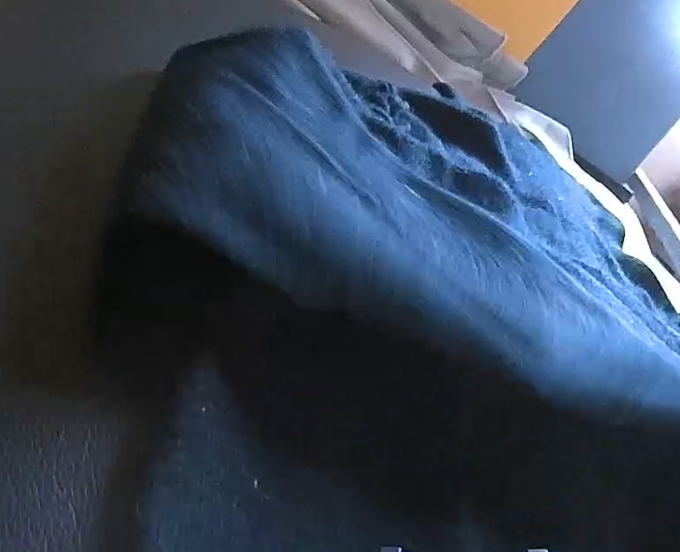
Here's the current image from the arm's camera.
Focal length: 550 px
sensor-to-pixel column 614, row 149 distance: 101.6 centimetres
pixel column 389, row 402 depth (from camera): 16.3 centimetres
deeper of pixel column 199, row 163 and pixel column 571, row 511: Pixel column 571, row 511
